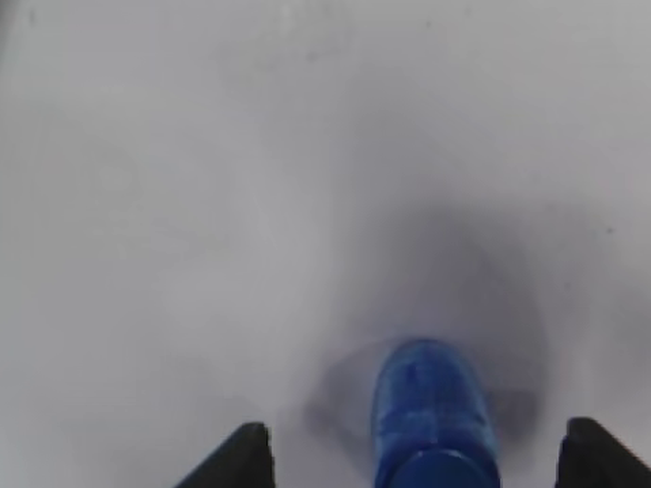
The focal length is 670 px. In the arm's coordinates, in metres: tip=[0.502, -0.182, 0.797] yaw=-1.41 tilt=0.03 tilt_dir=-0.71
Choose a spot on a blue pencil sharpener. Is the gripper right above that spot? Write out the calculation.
Blue pencil sharpener: pixel (434, 462)
Where the gripper would land: (412, 441)
Offset right in the picture ≈ 0.003 m
Offset up in the picture ≈ 0.012 m, after correcting for the viewing angle (in raw pixels, the point is below the landing spot)
Picture right, in the arm's axes = (cos(yaw), sin(yaw)) = (cos(-1.41), sin(-1.41)) = (0.160, -0.987)
Picture up, in the arm's axes = (-sin(yaw), cos(yaw)) = (0.987, 0.160)
Move = offset right × picture right + offset up × picture up = 0.003 × (0.160, -0.987) + 0.012 × (0.987, 0.160) = (0.012, -0.001) m
Target = tip + move = (0.502, -0.182) + (0.012, -0.001) = (0.514, -0.183) m
Distance to move = √(0.012² + (-0.001)²) = 0.012 m
Lined up (within 0.02 m)? 0.012 < 0.02, so yes
